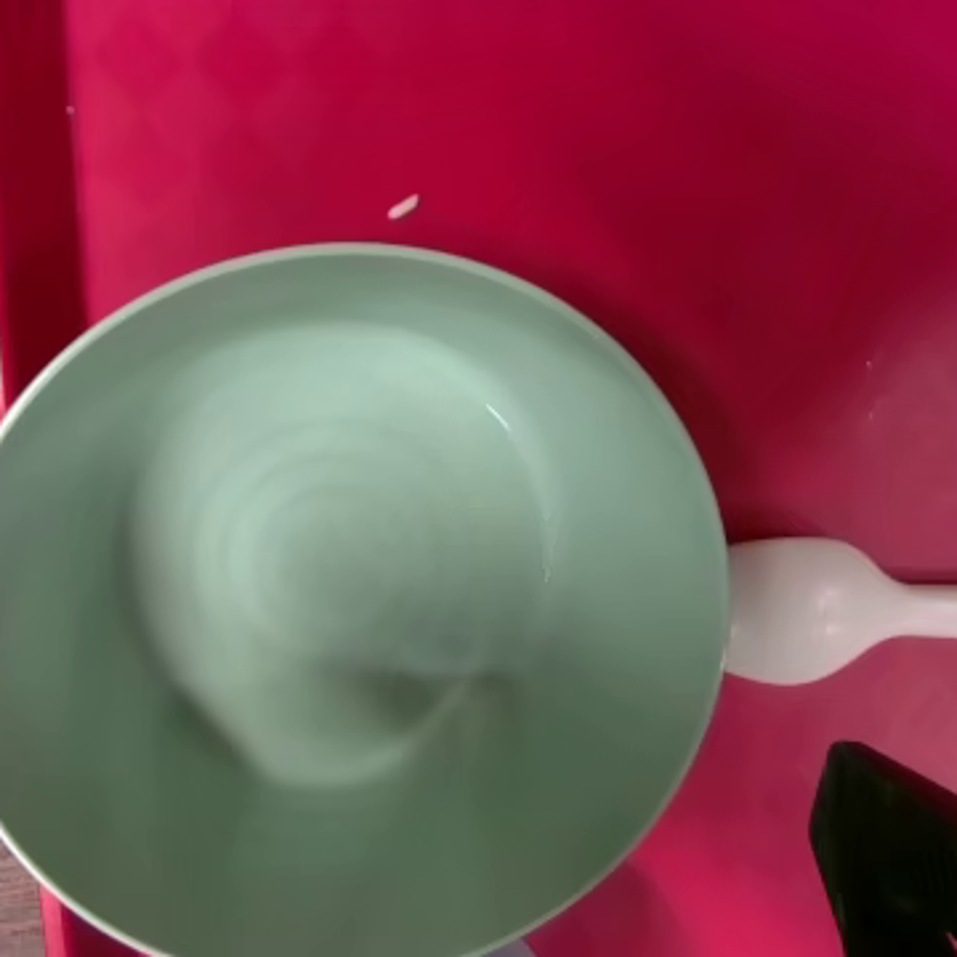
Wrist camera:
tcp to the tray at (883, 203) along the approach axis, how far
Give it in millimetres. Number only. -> 112
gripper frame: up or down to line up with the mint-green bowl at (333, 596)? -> down
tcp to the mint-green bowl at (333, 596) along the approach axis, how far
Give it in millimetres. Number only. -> 77
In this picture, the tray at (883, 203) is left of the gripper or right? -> right
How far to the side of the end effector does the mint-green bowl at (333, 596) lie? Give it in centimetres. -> left 1.3
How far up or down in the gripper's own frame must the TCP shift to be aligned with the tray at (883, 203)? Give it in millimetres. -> up 46
